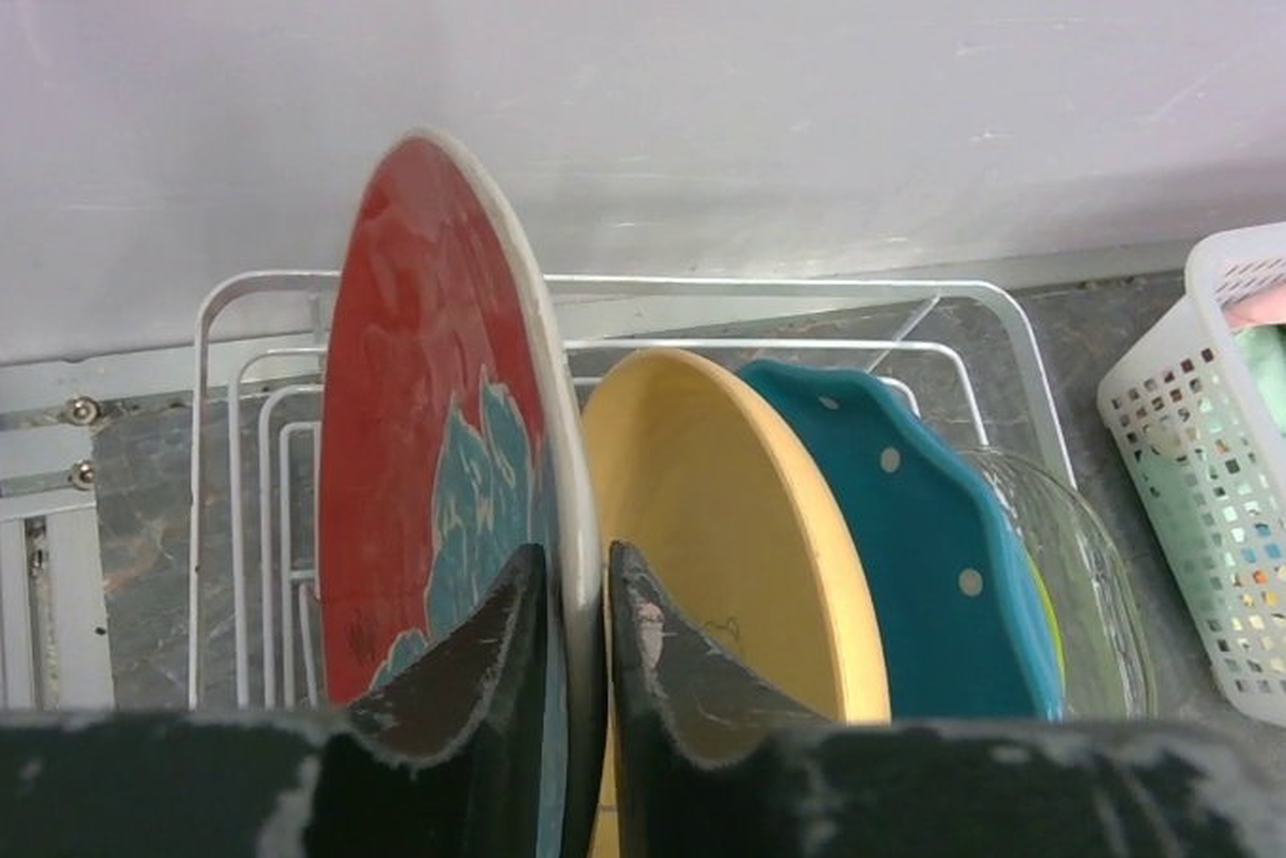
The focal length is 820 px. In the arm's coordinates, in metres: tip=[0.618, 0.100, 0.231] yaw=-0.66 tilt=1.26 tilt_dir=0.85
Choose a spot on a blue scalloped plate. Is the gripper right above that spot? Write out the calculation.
Blue scalloped plate: at (966, 639)
Going straight down, the gripper lands at: (576, 559)
Gap right in the image ≈ 0.111 m
Gap up in the image ≈ -0.005 m
Image right, in the arm's axes = (cos(yaw), sin(yaw)) = (cos(-0.66), sin(-0.66)) = (0.790, -0.613)
Image up, in the arm's axes = (-sin(yaw), cos(yaw)) = (0.613, 0.790)
Move = gap right × image right + gap up × image up = 0.111 × (0.790, -0.613) + (-0.005) × (0.613, 0.790) = (0.085, -0.072) m
Goal = tip + move = (0.618, 0.100) + (0.085, -0.072) = (0.703, 0.028) m
Length of the move = √(0.085² + (-0.072)²) = 0.111 m
Lined up (within 0.02 m)? 0.111 ≥ 0.02, so no
